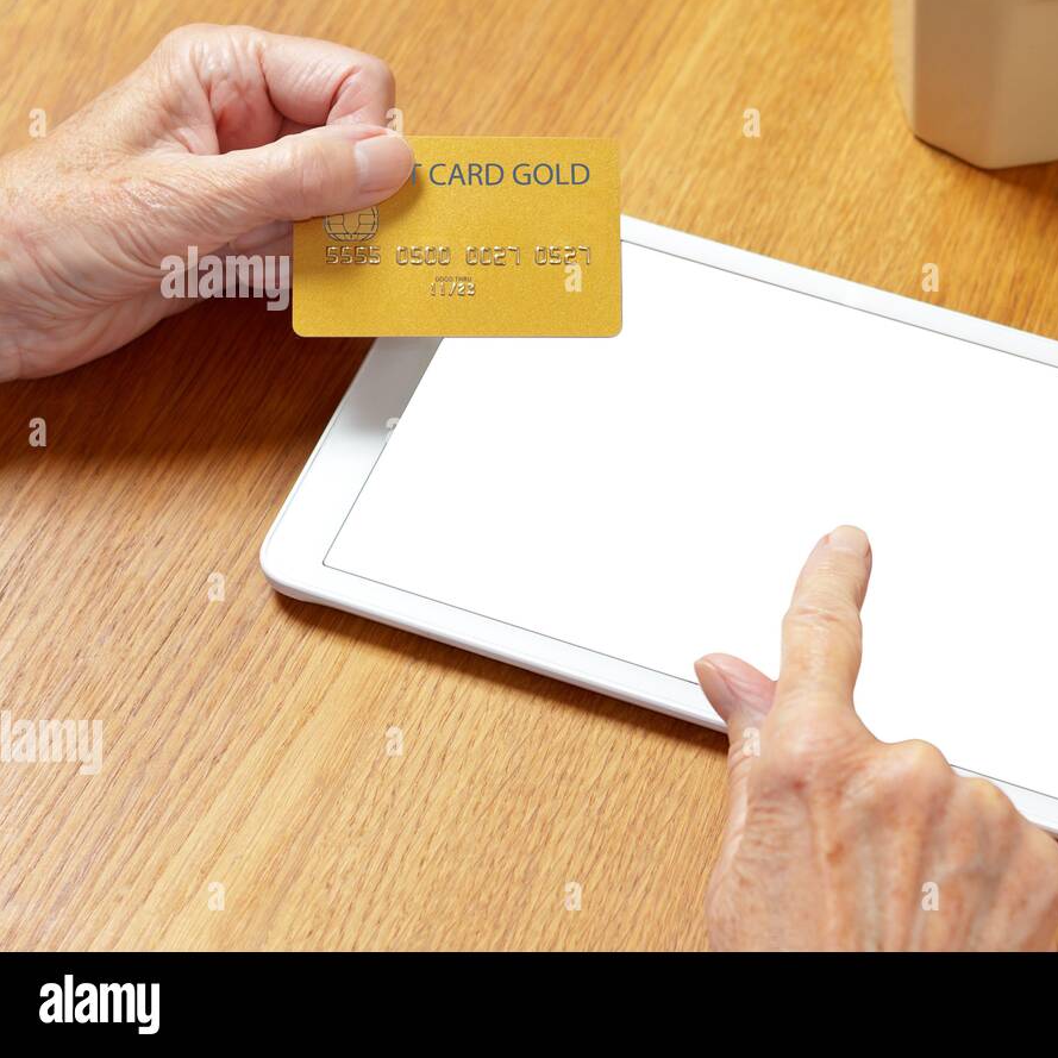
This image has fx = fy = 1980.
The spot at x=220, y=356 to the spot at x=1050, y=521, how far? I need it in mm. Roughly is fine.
Roughly 238 millimeters in a straight line.
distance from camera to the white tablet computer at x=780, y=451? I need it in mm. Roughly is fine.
Roughly 541 millimeters.
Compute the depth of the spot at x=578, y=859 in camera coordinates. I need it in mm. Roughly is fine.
Roughly 512 millimeters from the viewpoint.
